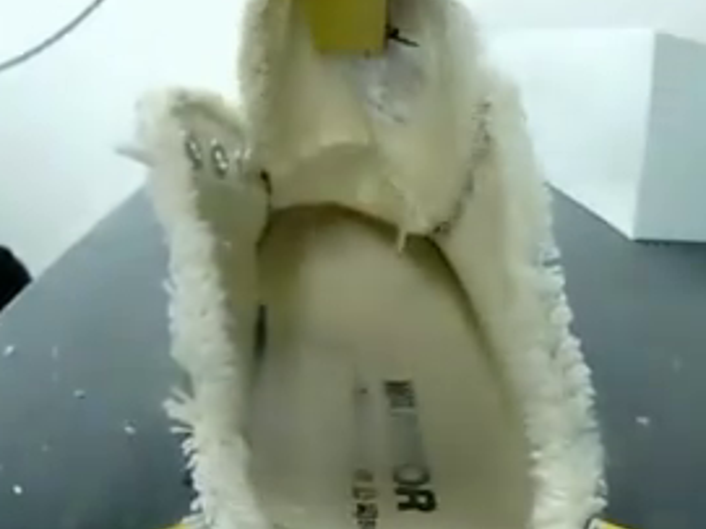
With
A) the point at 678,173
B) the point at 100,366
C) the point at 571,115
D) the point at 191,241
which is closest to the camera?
the point at 191,241

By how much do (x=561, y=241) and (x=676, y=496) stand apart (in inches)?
8.77

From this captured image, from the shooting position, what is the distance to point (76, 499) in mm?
137

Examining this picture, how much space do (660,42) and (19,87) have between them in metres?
1.682

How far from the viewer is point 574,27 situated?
1379 mm

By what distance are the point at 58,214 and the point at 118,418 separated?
5.305ft

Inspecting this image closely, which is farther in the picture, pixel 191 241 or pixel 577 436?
pixel 191 241

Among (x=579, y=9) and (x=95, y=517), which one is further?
(x=579, y=9)

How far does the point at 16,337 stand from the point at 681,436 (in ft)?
0.946

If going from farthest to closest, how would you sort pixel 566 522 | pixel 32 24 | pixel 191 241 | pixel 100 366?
pixel 32 24, pixel 100 366, pixel 191 241, pixel 566 522

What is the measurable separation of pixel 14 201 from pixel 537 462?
5.986 feet

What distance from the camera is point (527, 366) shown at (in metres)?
0.097

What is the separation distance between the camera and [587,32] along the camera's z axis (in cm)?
37.6

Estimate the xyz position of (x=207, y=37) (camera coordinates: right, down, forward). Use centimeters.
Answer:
(-40.5, -62.9, 139.7)

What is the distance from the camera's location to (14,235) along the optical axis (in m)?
1.552

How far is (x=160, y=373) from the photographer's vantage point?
0.200 m

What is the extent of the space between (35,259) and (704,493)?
185.0 centimetres

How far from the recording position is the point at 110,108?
1448mm

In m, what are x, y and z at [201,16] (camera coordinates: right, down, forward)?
(-0.420, -0.686, 1.375)

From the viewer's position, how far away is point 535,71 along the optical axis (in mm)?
495

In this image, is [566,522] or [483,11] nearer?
[566,522]

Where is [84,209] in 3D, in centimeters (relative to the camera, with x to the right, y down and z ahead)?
(-81.8, -18.7, 154.6)

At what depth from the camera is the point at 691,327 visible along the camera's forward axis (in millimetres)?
224
